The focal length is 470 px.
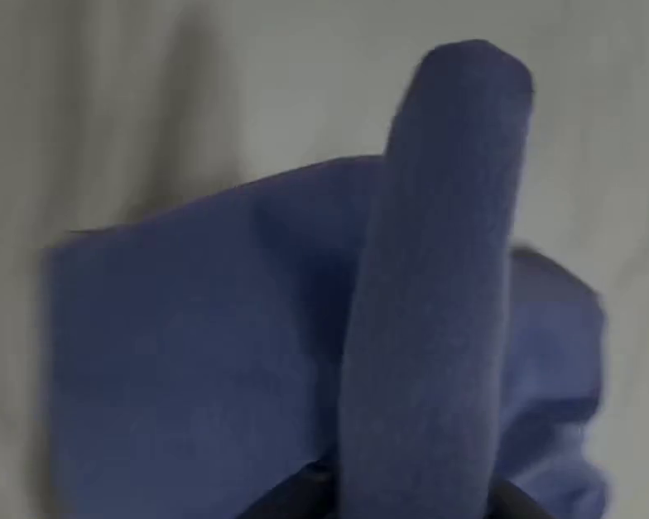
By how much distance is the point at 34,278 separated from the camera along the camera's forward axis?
17.3cm

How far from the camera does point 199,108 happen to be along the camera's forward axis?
0.19 metres

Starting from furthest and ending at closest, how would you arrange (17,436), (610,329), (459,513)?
(610,329), (17,436), (459,513)

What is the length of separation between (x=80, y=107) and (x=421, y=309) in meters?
0.17

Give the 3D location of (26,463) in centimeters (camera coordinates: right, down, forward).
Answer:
(-12.9, 8.5, 16.5)

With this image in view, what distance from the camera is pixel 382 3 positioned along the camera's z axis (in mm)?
216

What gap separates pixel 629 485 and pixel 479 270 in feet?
0.89

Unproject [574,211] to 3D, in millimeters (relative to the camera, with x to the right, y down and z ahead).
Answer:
(138, -27, 235)

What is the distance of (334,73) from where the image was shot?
8.18 inches

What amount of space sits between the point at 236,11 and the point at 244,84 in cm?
3.9

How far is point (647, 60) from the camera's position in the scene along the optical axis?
0.863ft

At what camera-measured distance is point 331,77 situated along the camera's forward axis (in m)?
0.21

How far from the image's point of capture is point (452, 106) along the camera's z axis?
0.08 m

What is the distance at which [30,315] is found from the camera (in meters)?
0.17

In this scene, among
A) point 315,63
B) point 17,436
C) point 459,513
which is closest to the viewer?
point 459,513

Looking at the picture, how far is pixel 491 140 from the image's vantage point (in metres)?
0.08

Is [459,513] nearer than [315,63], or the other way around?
[459,513]

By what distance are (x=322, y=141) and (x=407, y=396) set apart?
14.9 centimetres

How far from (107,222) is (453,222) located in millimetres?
151

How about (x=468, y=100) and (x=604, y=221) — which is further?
(x=604, y=221)

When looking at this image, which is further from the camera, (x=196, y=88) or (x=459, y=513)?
(x=196, y=88)

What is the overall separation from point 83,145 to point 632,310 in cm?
30.4

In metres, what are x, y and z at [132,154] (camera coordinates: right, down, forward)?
(-0.081, -0.043, 0.185)
